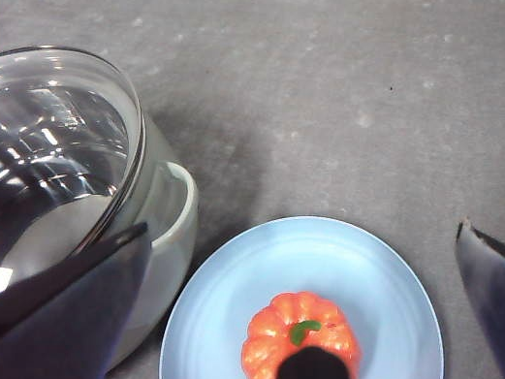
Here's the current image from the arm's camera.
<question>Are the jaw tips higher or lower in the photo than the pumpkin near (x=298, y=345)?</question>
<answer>higher</answer>
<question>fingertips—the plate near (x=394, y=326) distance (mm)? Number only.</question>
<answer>230</answer>
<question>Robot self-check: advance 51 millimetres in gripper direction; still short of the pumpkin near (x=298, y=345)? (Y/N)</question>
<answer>Y</answer>
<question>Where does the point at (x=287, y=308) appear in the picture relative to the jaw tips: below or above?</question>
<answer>below</answer>
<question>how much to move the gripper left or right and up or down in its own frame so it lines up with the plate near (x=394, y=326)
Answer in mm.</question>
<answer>right: 67 / down: 169</answer>
